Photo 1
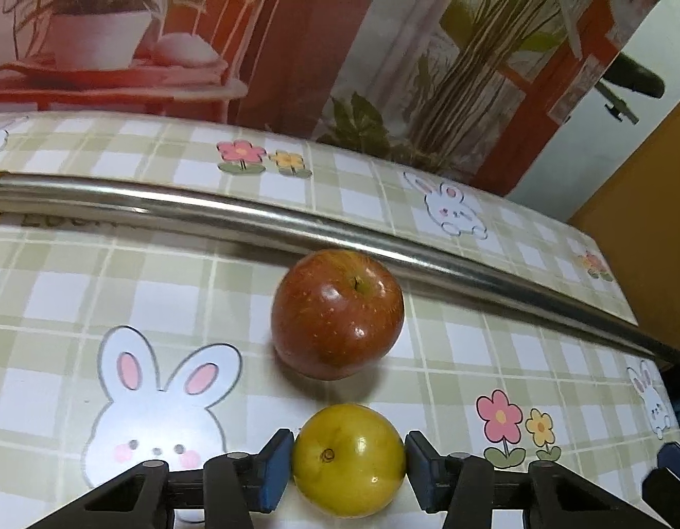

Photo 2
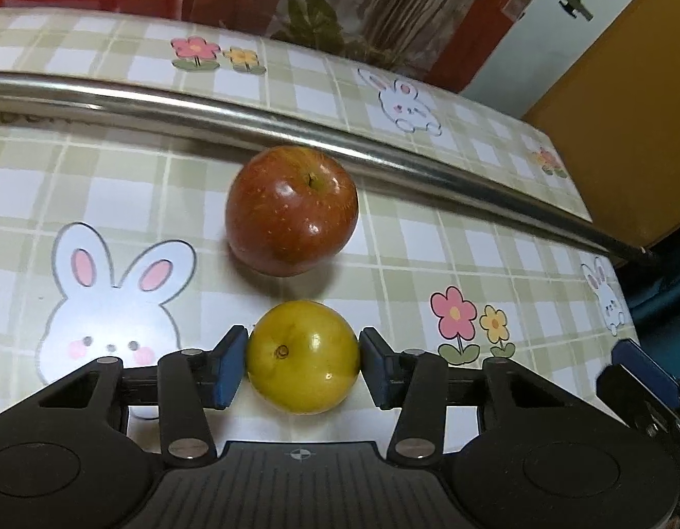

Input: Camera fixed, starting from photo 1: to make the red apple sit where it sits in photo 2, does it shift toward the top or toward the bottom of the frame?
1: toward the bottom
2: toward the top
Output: 2
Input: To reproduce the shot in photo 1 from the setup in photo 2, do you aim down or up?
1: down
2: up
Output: 2
